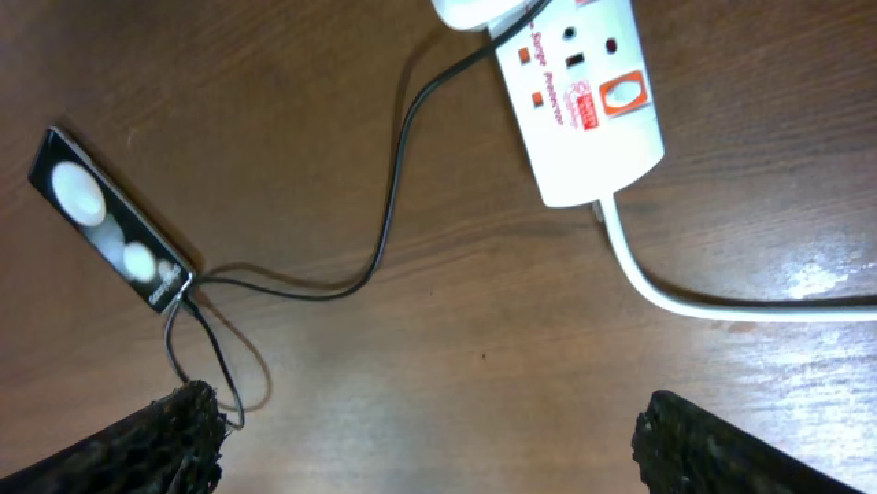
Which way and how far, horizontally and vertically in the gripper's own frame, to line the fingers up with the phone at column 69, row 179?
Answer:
The sideways and vertical offset from the gripper's axis to the phone at column 69, row 179 is 31.0 cm left and 3.2 cm down.
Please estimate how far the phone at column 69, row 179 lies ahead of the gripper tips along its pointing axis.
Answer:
The phone lies ahead of the gripper tips, along the gripper axis, by 28.7 cm.
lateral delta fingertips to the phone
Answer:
The side-to-side move that centers the gripper on the phone is 31.0 cm left.
